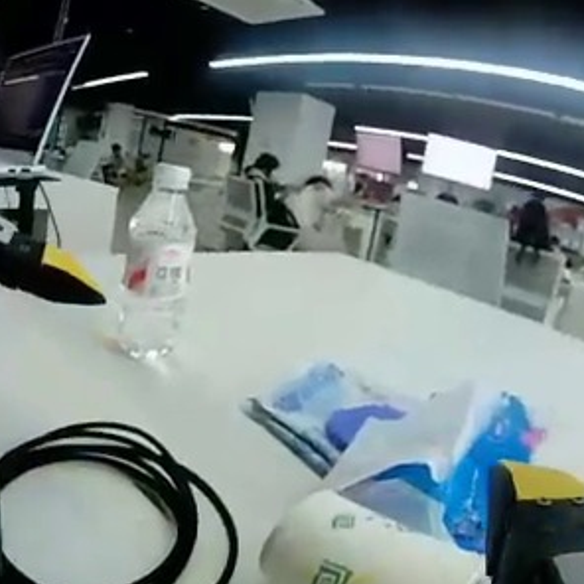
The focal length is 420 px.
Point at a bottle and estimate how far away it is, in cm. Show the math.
Pixel: (160, 231)
Edge pixels: (147, 357), (169, 167)
Span in the image = sqrt((169 - 147)**2 + (357 - 167)**2) = 191 px
Actual span ~ 17.2 cm
Depth = focal length * actual span / span in the image = 420 * 17.2 / 191 = 37.8 cm
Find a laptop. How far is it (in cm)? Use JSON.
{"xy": [28, 97], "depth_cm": 66.0}
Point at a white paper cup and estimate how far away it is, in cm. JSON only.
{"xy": [375, 581], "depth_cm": 11.8}
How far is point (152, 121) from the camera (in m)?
5.043
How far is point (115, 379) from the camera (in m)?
0.332
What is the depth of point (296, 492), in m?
0.240
